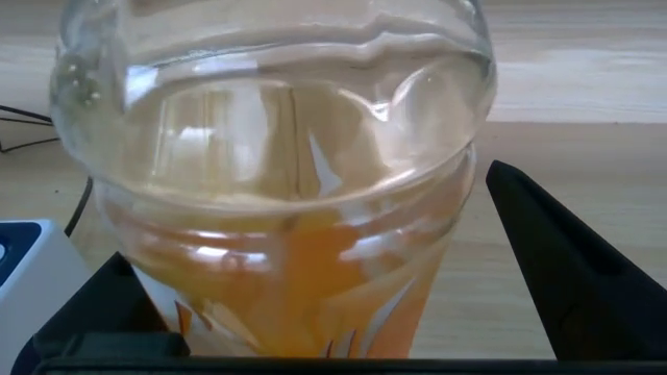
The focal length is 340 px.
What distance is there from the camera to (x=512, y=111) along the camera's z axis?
412 millimetres

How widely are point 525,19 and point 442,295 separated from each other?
0.304m

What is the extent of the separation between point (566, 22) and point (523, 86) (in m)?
0.072

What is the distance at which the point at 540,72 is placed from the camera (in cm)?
38.2

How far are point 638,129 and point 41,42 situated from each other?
2.382ft

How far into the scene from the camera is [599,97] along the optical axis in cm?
39.4

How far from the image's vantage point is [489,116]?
0.418m

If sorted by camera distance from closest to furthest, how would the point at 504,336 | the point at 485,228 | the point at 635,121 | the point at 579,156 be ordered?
1. the point at 504,336
2. the point at 485,228
3. the point at 579,156
4. the point at 635,121

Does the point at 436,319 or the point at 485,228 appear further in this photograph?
the point at 485,228

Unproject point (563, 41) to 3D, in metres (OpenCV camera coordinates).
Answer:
(0.243, -0.156, 0.361)

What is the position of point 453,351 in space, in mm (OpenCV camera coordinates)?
(68, 93, 195)

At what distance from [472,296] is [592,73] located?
1.048 feet

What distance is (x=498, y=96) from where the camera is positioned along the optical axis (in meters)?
0.402

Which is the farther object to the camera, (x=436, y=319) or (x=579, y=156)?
(x=579, y=156)

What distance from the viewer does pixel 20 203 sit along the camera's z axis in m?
0.316

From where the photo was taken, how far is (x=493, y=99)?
0.405 metres

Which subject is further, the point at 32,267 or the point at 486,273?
the point at 486,273

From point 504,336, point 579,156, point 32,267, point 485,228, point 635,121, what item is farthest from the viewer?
point 635,121

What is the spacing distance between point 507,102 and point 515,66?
4.3 centimetres

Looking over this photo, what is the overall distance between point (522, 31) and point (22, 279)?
0.449m

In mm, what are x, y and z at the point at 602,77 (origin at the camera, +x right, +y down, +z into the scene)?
(300, -124, 381)

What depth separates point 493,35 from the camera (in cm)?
36.4

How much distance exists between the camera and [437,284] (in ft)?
0.763
